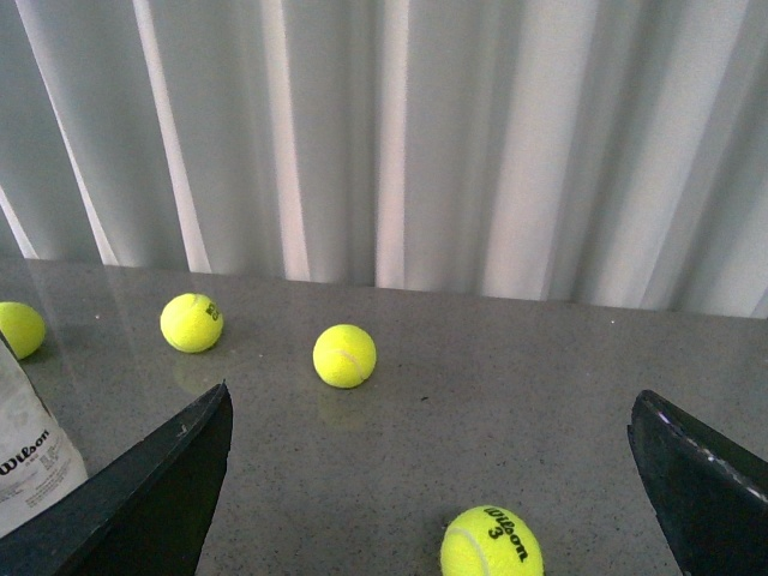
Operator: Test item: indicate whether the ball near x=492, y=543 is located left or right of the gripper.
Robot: To line up with the ball near x=492, y=543, the gripper must shift right.
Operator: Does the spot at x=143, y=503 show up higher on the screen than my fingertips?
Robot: No.
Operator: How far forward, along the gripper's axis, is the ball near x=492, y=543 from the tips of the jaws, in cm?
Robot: The fingertips would come level with the ball near x=492, y=543 after a forward move of 10.5 cm.
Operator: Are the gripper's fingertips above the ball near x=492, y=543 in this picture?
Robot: Yes.
